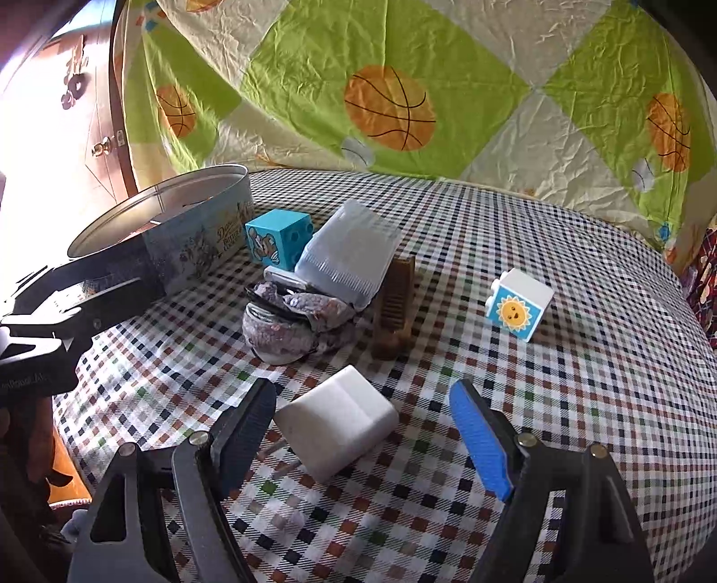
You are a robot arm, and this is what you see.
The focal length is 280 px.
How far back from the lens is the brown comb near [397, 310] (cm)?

about 17.3 cm

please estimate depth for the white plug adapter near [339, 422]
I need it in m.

about 0.110 m

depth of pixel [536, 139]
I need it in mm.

about 319 mm

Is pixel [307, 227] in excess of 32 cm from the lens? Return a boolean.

false

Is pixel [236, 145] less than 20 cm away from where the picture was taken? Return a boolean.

false

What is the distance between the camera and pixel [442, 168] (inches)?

about 16.7 in

